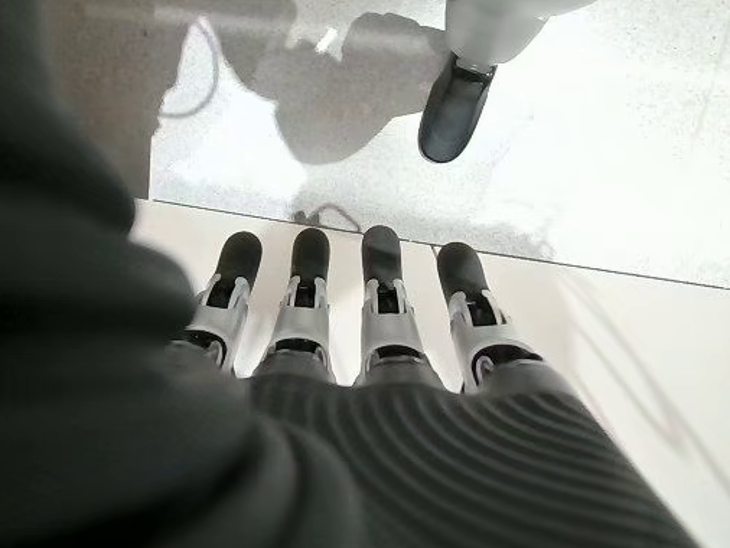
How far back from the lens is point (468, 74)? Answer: ~18.7in
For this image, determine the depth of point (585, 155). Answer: ~21.2in
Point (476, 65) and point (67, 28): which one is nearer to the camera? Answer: Point (476, 65)
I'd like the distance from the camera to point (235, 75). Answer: ~20.6in
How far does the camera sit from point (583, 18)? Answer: ~19.7in
